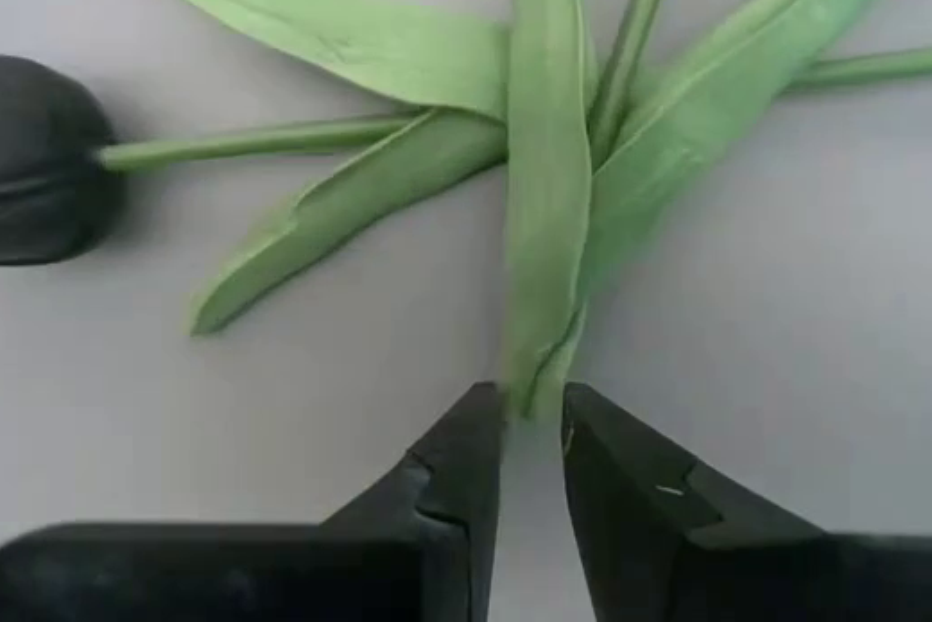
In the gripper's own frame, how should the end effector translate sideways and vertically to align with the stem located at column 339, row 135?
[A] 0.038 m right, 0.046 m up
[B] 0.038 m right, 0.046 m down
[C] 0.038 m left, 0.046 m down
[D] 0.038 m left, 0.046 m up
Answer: D
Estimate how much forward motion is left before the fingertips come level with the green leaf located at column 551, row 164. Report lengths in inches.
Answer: 0.3 in
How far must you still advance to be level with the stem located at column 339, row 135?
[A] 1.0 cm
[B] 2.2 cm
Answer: B
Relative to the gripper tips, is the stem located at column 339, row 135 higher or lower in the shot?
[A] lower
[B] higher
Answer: B
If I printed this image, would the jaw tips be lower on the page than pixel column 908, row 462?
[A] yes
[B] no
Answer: B
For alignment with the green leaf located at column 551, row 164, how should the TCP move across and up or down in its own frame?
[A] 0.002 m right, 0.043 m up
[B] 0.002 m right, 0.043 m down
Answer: A
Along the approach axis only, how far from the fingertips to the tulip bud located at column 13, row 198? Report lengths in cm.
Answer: 0.6 cm
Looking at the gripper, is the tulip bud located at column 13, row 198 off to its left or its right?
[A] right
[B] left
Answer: B
